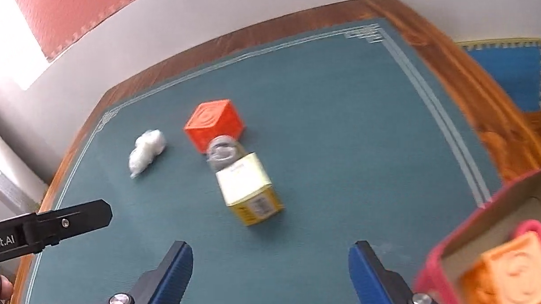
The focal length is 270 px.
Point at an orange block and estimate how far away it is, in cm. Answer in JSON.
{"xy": [212, 118], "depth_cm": 34.8}
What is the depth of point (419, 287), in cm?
17.5
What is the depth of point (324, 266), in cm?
23.6
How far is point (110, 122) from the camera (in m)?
0.61
